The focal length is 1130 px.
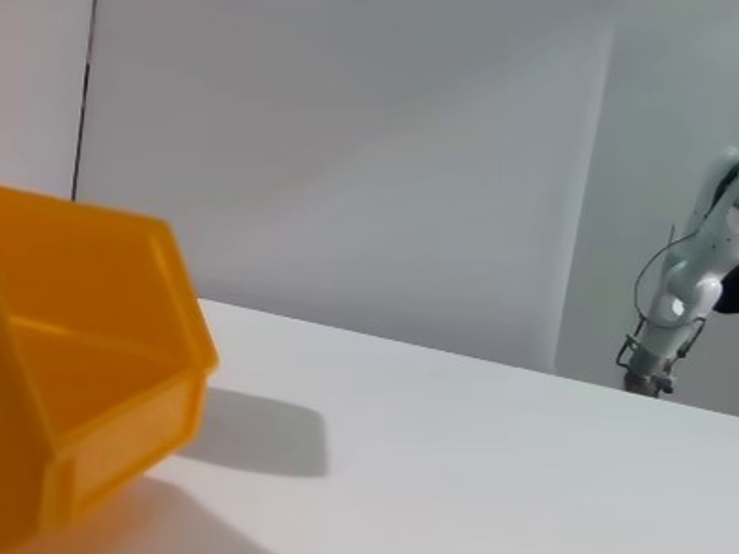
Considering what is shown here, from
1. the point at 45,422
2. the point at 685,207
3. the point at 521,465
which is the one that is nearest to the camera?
the point at 45,422

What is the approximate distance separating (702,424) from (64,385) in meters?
0.437

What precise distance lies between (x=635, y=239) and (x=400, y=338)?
1703mm

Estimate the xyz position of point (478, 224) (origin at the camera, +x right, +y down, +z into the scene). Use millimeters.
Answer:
(84, -40, 876)

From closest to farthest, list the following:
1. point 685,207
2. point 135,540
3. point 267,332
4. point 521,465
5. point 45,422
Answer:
point 45,422
point 135,540
point 521,465
point 267,332
point 685,207

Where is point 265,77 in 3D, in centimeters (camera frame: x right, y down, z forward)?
(-8.0, -15.5, 87.2)

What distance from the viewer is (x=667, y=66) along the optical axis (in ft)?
7.981

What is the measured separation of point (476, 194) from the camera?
2.859ft

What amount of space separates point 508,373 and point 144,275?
1.175 ft

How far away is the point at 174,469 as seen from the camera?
55.4cm

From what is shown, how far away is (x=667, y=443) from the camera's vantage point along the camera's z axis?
0.713m

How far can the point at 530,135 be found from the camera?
0.859 metres

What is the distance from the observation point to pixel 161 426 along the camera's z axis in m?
0.486

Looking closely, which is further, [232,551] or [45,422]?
[232,551]

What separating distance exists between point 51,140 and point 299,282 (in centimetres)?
21.8

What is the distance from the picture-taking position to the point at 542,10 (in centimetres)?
84.0

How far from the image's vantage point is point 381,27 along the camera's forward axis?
0.854 metres

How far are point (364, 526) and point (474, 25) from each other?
1.476 feet

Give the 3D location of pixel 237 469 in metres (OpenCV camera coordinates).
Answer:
(-0.065, 0.094, 0.564)

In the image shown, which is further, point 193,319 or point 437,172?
point 437,172

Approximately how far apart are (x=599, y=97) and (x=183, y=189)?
0.330 meters

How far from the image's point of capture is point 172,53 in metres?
0.877
